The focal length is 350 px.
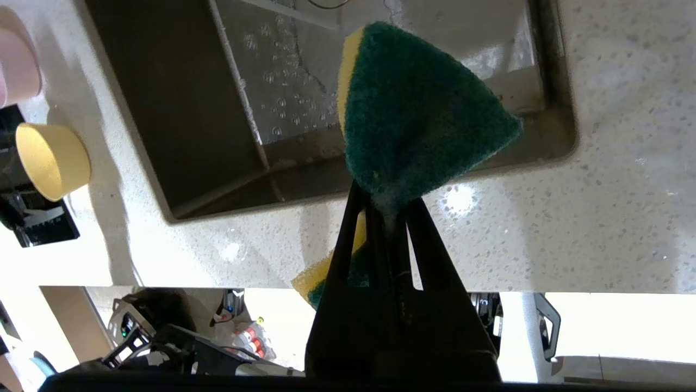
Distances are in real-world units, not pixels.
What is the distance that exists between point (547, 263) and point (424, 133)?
22.4 cm

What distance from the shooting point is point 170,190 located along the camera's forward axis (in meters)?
0.516

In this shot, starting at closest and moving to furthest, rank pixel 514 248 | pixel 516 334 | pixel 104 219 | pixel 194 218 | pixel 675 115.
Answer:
pixel 675 115, pixel 514 248, pixel 194 218, pixel 104 219, pixel 516 334

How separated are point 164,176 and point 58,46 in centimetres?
22.8

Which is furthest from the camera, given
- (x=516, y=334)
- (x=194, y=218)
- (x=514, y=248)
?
(x=516, y=334)

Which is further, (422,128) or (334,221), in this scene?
(334,221)

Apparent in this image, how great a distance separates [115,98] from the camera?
46.8cm

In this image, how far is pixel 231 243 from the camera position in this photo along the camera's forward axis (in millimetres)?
439

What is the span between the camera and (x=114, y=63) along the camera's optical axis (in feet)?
1.542

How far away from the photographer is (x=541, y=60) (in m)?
0.404

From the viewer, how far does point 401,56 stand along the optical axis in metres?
0.090

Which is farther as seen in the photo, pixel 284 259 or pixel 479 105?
pixel 284 259

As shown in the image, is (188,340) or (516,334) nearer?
(188,340)

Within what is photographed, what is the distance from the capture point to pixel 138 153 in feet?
1.594

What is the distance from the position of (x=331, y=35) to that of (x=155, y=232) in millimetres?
391

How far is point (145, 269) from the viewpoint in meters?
0.573

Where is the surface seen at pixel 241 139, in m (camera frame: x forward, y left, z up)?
(0.626, 0.194, 0.103)

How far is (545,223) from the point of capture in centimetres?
25.5

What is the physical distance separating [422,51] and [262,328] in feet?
6.844

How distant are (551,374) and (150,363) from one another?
1.022 m

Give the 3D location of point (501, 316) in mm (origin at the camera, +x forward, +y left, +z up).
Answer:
(992, -431, -340)

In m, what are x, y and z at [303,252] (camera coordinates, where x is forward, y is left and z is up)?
(0.381, 0.051, -0.061)

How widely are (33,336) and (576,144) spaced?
151.3cm
